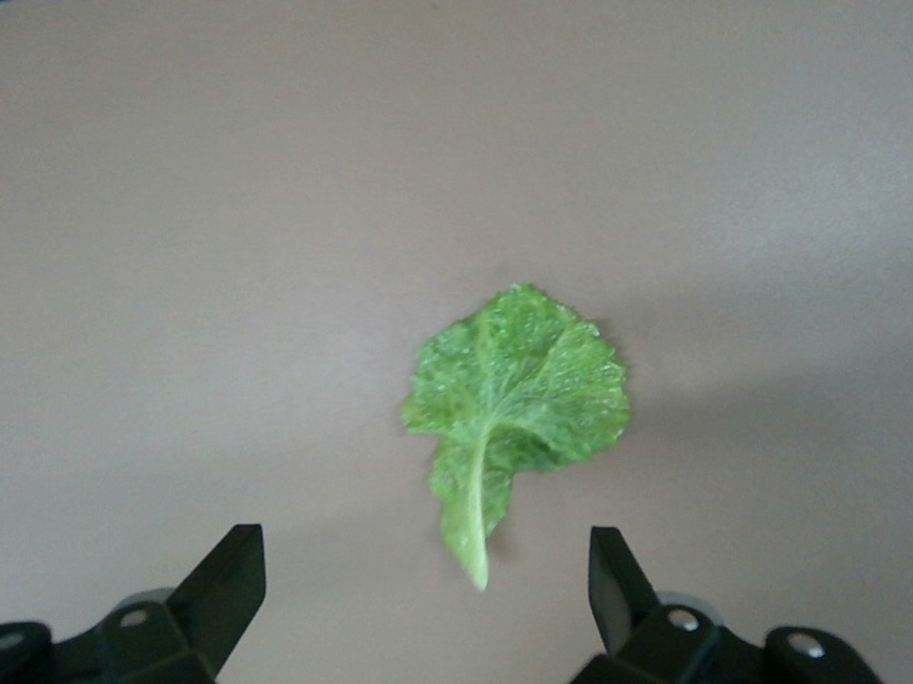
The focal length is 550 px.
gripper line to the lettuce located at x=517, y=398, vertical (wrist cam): up: 0.019 m
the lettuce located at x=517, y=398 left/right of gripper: right
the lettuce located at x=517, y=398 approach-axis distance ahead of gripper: 0.160 m
